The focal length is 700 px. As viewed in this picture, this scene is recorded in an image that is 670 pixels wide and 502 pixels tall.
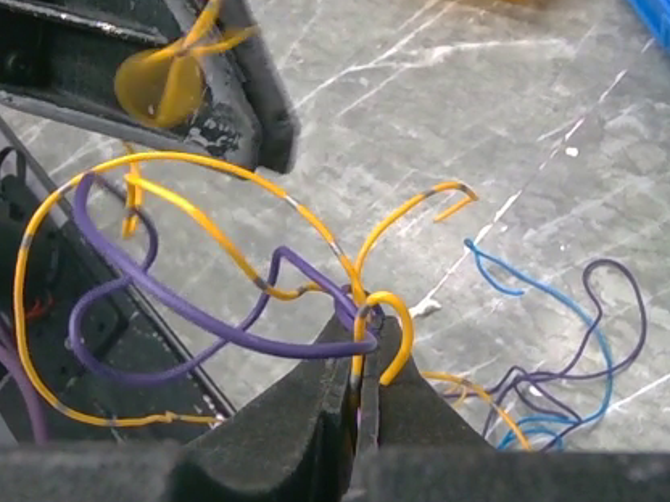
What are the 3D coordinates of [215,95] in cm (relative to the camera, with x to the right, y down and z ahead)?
(-2.6, -3.4, 15.5)

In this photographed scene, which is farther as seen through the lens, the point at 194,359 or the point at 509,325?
the point at 194,359

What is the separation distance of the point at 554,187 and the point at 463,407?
0.139 metres

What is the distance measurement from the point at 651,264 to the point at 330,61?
26.7 centimetres

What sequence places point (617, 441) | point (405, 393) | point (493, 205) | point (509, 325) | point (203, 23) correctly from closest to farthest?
point (405, 393), point (203, 23), point (617, 441), point (509, 325), point (493, 205)

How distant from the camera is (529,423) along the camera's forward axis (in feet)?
1.202

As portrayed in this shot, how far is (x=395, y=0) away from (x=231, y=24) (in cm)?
36.6

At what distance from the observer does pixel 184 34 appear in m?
0.156

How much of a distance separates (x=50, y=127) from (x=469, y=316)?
1.350ft

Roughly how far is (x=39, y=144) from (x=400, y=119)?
0.330 meters

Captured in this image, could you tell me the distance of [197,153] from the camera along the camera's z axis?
16.1 cm

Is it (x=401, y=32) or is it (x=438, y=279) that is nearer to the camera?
(x=438, y=279)

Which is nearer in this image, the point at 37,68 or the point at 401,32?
the point at 37,68

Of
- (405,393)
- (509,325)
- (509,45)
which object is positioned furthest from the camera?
(509,45)

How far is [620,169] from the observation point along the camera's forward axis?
0.389m

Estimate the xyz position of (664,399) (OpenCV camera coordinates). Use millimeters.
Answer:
(167, 75, 341)

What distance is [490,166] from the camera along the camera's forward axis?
1.398ft

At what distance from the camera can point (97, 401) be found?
1.609ft

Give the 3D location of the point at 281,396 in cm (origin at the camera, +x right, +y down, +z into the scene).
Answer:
(-0.7, 2.0, 9.7)

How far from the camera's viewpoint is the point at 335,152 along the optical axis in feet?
1.571

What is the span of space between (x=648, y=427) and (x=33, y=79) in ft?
1.023

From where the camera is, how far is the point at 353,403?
98mm

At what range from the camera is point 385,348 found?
0.386 ft
